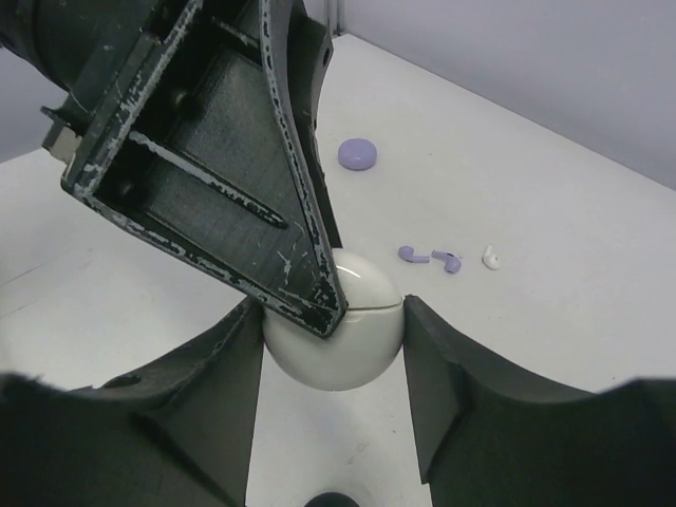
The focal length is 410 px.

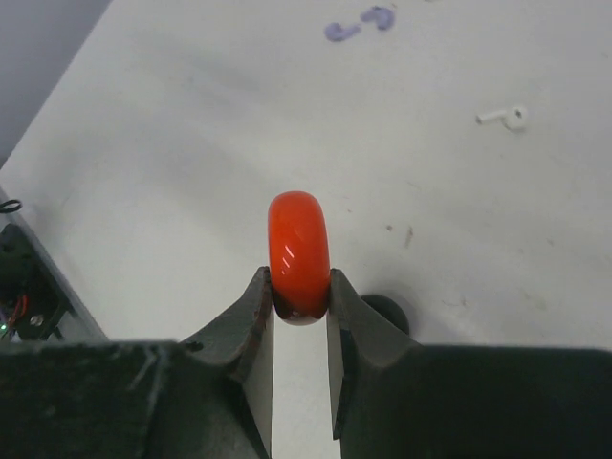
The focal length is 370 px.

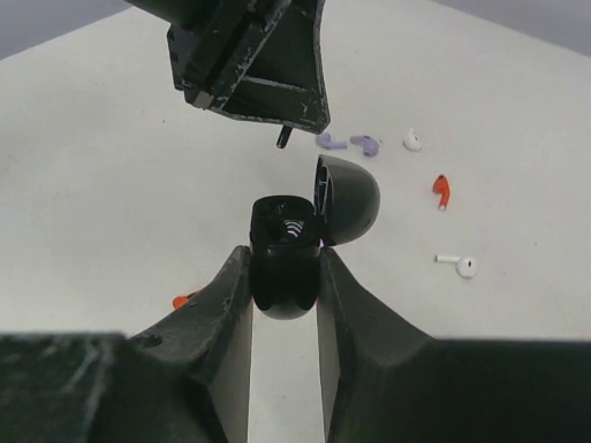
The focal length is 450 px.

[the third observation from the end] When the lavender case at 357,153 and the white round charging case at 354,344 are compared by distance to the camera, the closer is the white round charging case.
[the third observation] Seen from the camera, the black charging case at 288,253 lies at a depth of 12.3cm.
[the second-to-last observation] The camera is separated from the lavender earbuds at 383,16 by 32.3cm.
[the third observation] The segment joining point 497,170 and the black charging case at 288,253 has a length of 35.4cm.
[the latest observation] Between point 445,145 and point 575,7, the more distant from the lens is point 575,7.
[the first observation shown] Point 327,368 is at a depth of 13.4cm.
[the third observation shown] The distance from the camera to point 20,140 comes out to 48.3cm.
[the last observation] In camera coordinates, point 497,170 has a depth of 41.6cm.
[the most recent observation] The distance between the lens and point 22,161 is 46.1cm.
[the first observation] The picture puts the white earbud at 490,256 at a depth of 42.8cm.
